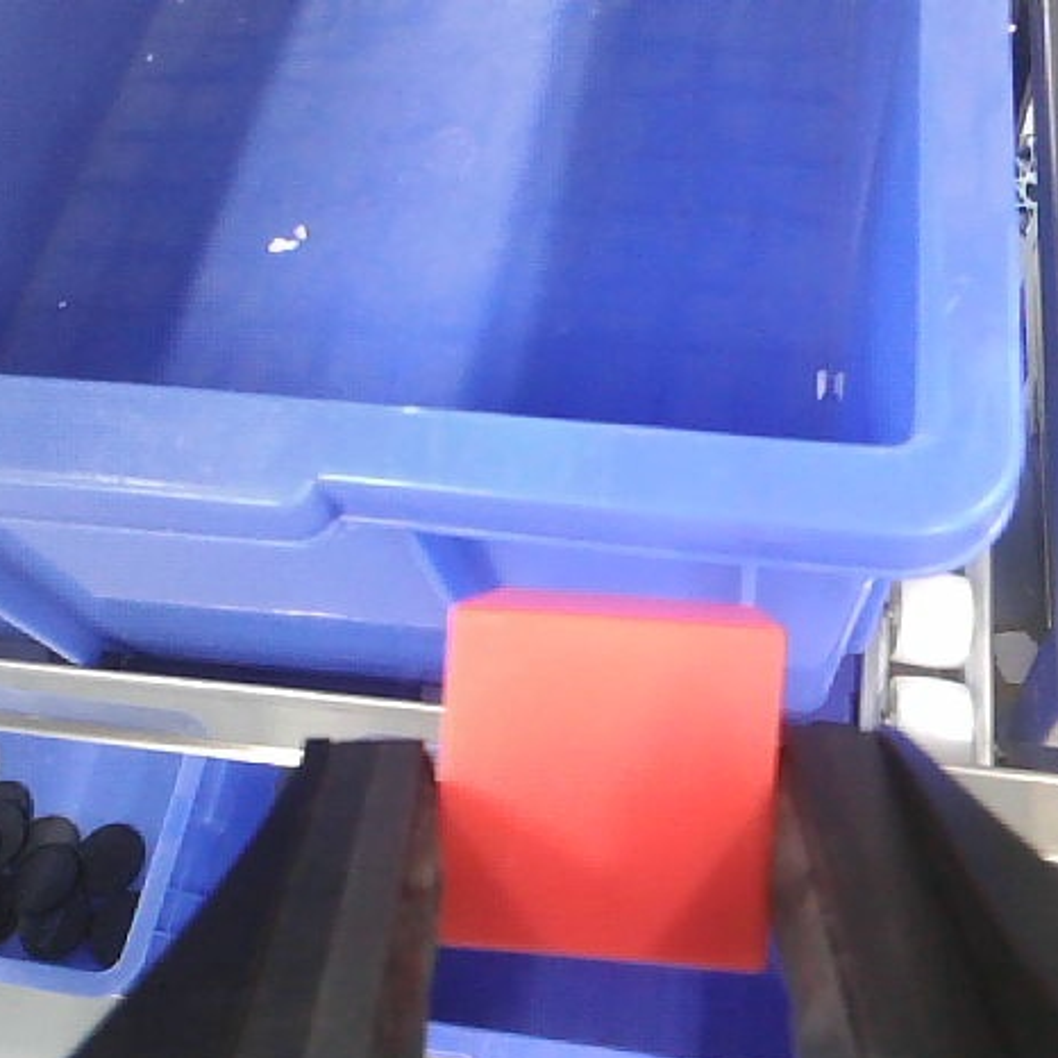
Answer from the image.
Looking at the red block, how wide is it?
Answer:
To fit around the red block, the fingers should spread 3.3 cm.
what depth is the red block at
Answer:
The distance from the camera to the red block comes out to 10.8 cm.
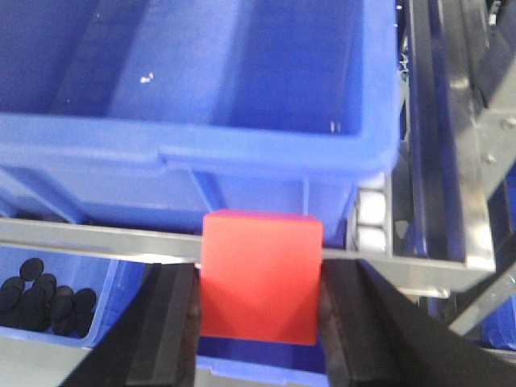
Looking at the red cube, how wide is it?
Answer:
To fit around the red cube, the fingers should spread 3.3 cm.
what depth is the red cube at
Answer:
The distance from the camera to the red cube comes out to 11.0 cm.
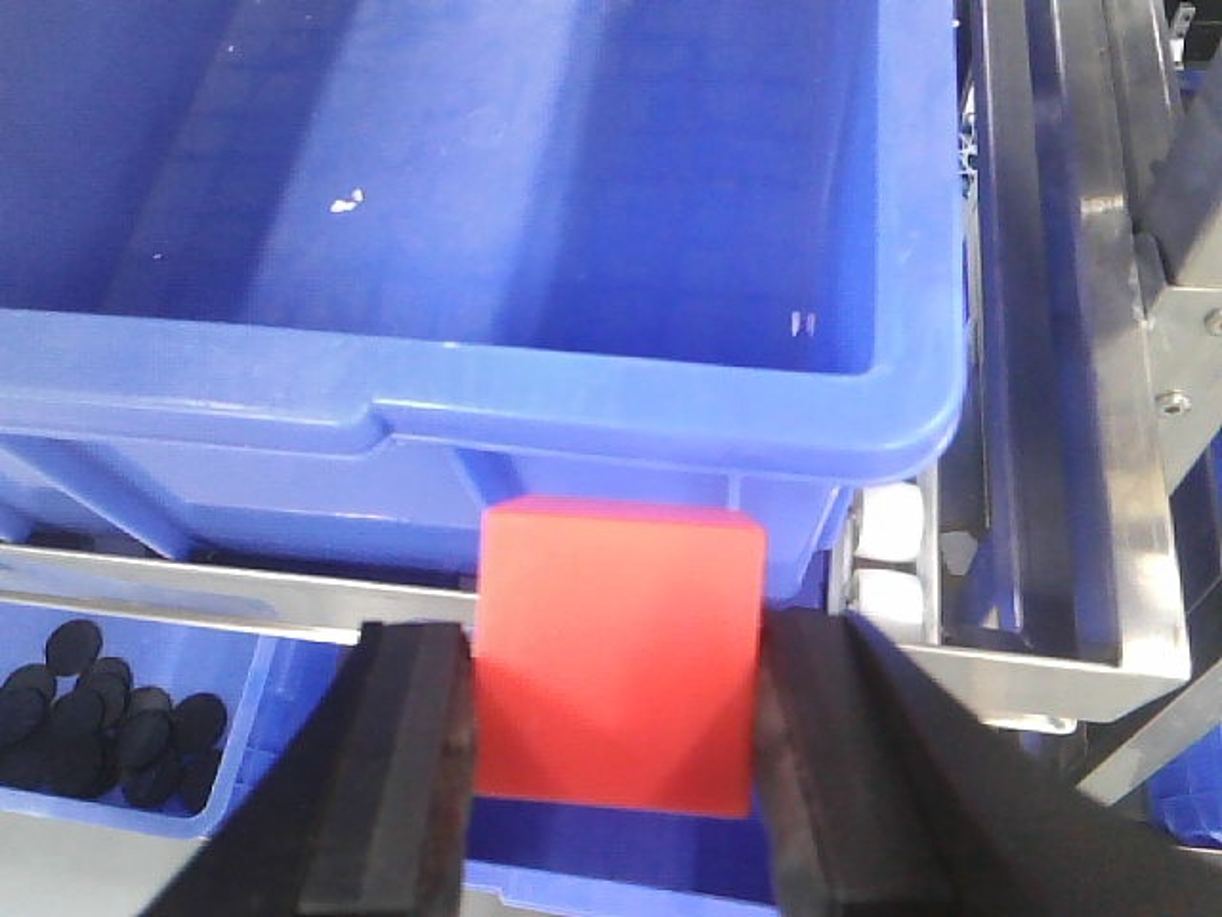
what depth is the red block at
Answer:
The distance from the camera to the red block comes out to 10.7 cm.
